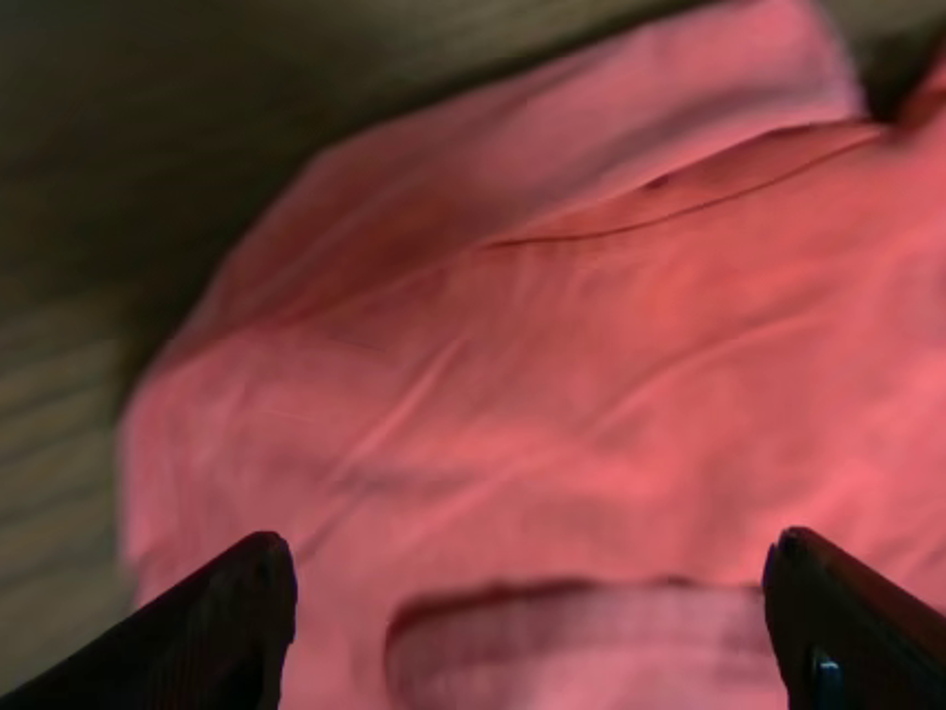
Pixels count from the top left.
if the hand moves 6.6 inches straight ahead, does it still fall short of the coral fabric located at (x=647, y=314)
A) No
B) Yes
A) No

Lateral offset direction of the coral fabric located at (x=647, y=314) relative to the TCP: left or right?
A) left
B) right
B) right

